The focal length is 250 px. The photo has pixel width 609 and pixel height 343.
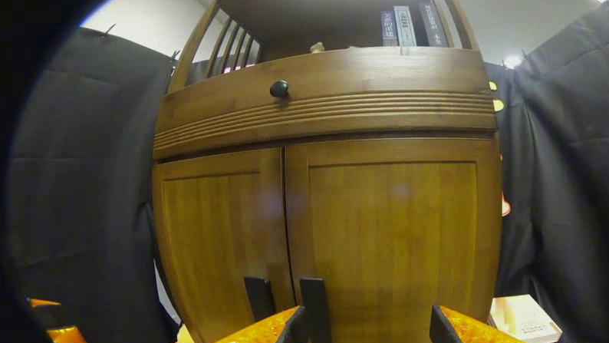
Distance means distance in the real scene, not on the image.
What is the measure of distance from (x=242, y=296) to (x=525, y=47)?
1.58 m

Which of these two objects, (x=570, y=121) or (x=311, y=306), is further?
(x=570, y=121)

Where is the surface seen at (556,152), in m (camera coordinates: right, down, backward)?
(0.922, -0.140, -0.560)

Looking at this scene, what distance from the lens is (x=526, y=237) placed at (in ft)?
2.17

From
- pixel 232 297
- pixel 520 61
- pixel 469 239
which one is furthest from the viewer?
pixel 520 61

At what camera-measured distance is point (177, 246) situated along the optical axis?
39.6cm

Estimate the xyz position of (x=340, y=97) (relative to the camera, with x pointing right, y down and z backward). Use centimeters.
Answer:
(4.3, -11.1, -31.0)

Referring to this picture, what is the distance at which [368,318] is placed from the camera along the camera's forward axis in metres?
0.28

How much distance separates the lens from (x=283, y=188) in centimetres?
32.5

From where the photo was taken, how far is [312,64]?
333mm

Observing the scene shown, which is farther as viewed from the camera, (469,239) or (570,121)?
(570,121)

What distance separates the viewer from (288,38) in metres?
0.73

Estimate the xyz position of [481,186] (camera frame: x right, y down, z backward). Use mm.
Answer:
(208, 14, -237)

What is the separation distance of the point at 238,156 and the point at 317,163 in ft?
0.40

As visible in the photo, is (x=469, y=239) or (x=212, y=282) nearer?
(x=469, y=239)

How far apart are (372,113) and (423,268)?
0.761ft

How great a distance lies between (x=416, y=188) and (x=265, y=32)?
768 millimetres

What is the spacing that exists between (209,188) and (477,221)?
38.3 centimetres

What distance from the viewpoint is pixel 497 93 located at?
96.6cm

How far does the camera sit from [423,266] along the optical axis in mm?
256

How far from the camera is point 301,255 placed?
0.31m

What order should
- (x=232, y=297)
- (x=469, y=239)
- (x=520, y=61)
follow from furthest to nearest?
(x=520, y=61)
(x=232, y=297)
(x=469, y=239)

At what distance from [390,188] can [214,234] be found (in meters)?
0.28
